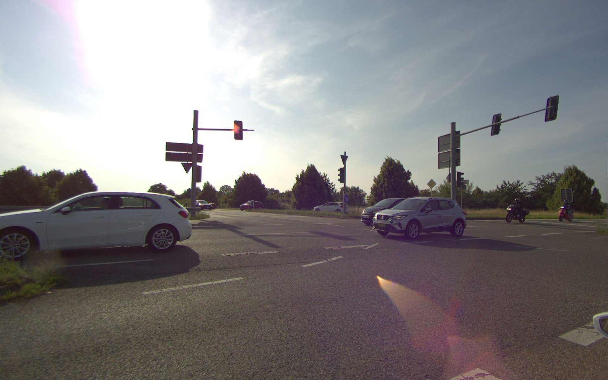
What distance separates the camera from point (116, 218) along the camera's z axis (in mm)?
7135

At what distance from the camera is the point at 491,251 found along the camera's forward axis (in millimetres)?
8804

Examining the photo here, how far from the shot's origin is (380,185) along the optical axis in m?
42.5

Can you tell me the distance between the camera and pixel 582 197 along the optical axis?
4725cm

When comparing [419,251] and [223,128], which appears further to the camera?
[223,128]

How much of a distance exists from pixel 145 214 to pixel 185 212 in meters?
0.92

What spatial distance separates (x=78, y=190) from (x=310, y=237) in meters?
53.2

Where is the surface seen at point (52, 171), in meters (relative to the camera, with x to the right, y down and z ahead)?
(-49.57, -3.95, 60.77)

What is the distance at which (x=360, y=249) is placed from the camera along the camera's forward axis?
8.54 metres

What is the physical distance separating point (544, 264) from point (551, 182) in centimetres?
6942

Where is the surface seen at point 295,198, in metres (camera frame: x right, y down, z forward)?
(-1.81, 1.04, 51.87)

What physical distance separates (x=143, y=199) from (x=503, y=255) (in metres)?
9.32

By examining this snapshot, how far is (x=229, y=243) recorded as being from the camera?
902cm

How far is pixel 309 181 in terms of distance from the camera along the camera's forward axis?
5138cm

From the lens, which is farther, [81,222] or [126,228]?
[126,228]

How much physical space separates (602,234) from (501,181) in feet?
196

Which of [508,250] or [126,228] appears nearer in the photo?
[126,228]

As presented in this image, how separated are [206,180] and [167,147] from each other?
2092 inches

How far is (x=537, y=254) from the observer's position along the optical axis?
8556 mm

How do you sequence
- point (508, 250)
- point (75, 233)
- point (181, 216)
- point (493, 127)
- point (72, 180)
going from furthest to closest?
point (72, 180), point (493, 127), point (508, 250), point (181, 216), point (75, 233)

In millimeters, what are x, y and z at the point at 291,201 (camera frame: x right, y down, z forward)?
(-2434, 1533, 52424)

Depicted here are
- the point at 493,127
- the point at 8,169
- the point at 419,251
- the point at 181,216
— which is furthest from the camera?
the point at 8,169

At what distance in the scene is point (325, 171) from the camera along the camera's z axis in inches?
2780
